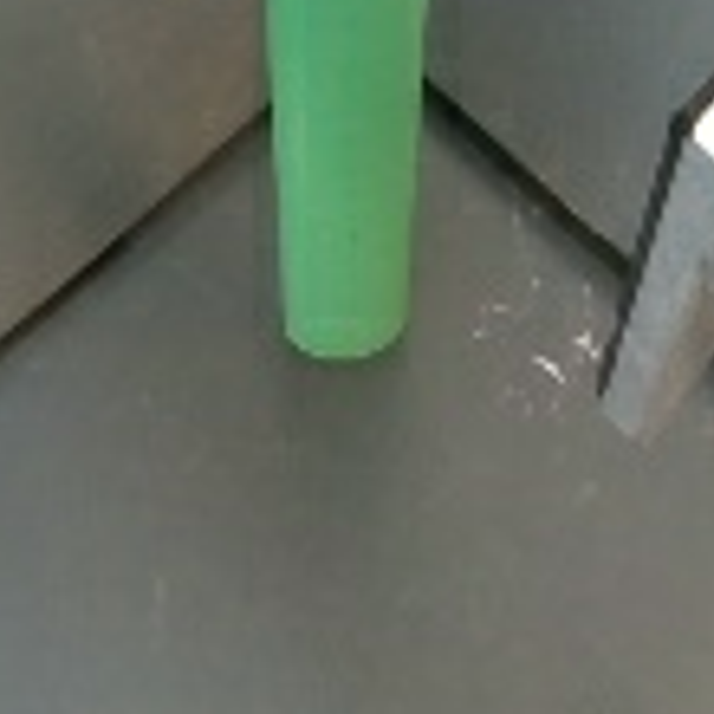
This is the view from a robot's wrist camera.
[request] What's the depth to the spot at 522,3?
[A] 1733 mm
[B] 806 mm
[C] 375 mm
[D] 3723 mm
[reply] [C] 375 mm
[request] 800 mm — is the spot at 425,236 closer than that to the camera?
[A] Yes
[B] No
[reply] [A] Yes
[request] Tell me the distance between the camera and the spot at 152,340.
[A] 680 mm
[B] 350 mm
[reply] [B] 350 mm
